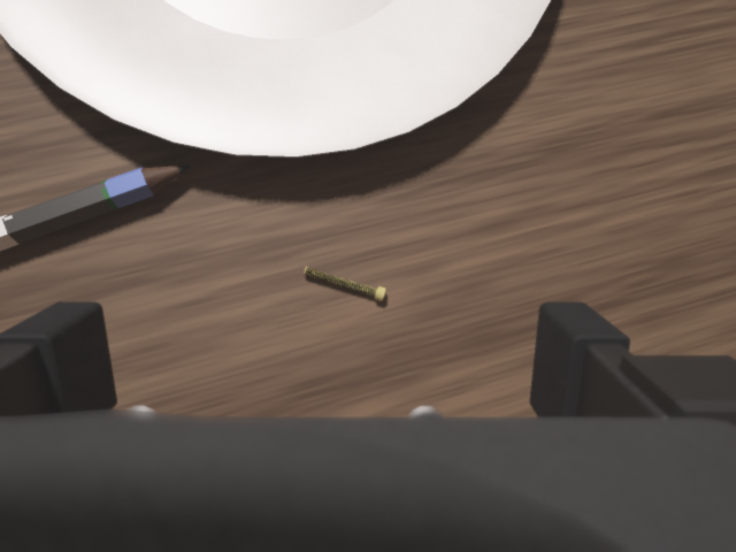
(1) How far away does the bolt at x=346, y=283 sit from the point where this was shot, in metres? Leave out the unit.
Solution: 0.160
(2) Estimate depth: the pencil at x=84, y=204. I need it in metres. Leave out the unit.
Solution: 0.148
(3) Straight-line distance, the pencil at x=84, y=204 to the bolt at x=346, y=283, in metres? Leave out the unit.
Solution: 0.083
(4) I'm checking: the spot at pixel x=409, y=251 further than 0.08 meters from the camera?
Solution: Yes.
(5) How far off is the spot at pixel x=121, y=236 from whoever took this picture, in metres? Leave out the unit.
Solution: 0.157
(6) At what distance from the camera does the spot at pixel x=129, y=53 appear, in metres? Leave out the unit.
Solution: 0.152
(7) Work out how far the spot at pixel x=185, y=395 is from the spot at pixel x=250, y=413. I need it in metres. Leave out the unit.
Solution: 0.021
